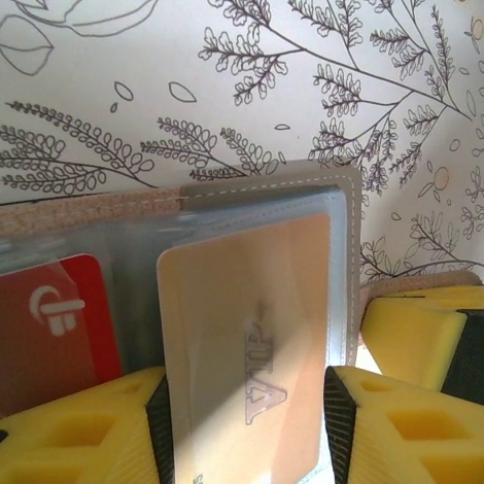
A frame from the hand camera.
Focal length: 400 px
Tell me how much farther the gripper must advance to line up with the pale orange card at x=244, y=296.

9 millimeters

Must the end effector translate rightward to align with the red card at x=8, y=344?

no

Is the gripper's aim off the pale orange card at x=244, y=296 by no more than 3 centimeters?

yes

